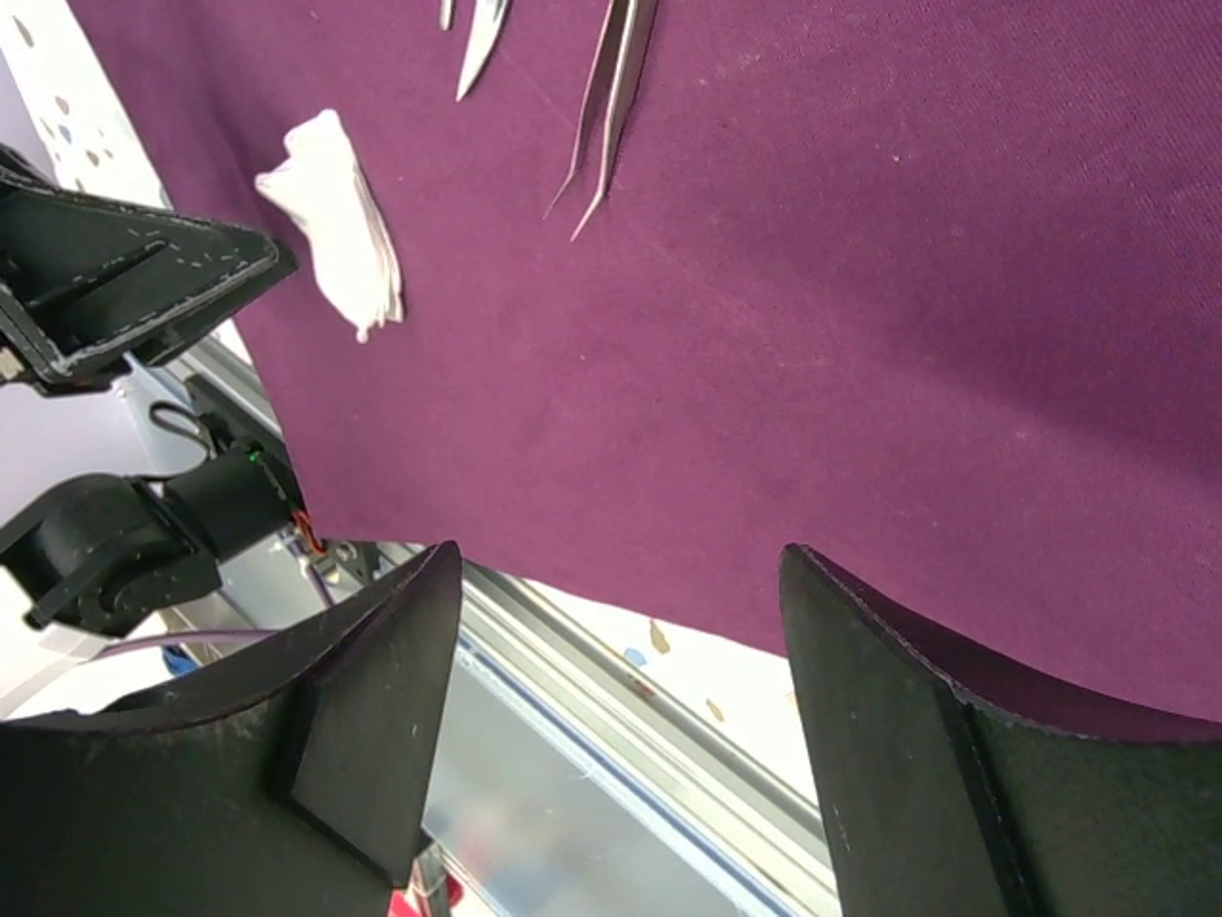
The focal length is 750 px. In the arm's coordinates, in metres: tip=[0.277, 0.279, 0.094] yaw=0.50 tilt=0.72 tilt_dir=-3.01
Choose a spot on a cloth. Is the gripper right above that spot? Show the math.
Cloth: at (860, 289)
Spot straight below the gripper: (816, 397)
Offset right in the image ≈ 0.007 m
Offset up in the image ≈ 0.032 m
Image right, in the arm's axes = (cos(yaw), sin(yaw)) = (cos(0.50), sin(0.50)) = (0.878, 0.479)
Image up, in the arm's axes = (-sin(yaw), cos(yaw)) = (-0.479, 0.878)
Move = offset right × image right + offset up × image up = 0.007 × (0.878, 0.479) + 0.032 × (-0.479, 0.878) = (-0.009, 0.031) m
New position = tip + move = (0.277, 0.279) + (-0.009, 0.031) = (0.268, 0.310) m
Distance to move = √((-0.009)² + 0.031²) = 0.032 m
Lined up (within 0.02 m)? 0.032 ≥ 0.02, so no
